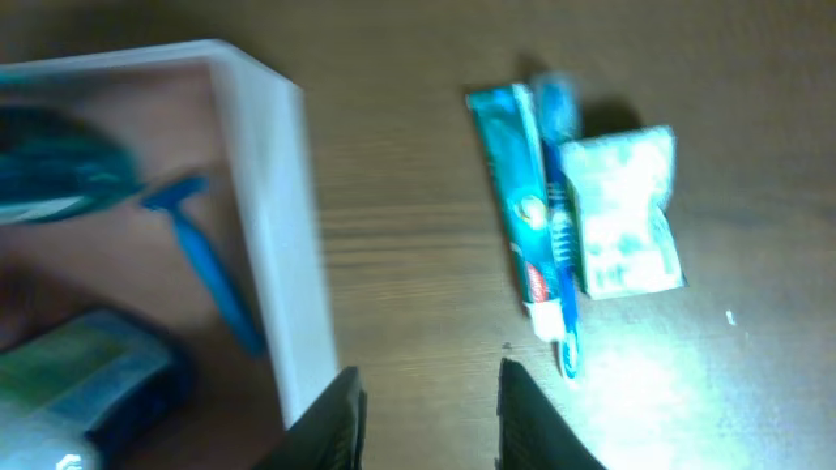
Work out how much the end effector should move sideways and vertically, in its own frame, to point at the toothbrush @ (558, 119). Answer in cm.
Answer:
The gripper should go 7.7 cm to the right and 3.2 cm up.
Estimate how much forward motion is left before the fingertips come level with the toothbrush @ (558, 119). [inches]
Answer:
6.5 in more.
